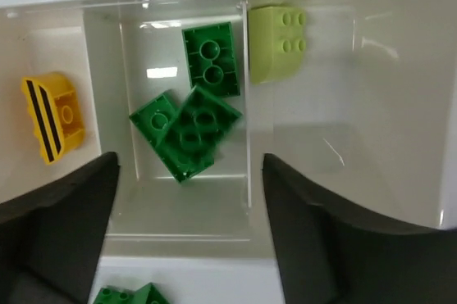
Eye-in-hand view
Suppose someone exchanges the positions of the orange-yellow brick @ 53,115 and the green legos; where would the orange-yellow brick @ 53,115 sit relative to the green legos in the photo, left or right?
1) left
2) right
2) right
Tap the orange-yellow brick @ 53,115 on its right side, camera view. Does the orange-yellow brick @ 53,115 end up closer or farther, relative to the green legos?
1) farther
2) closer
1) farther
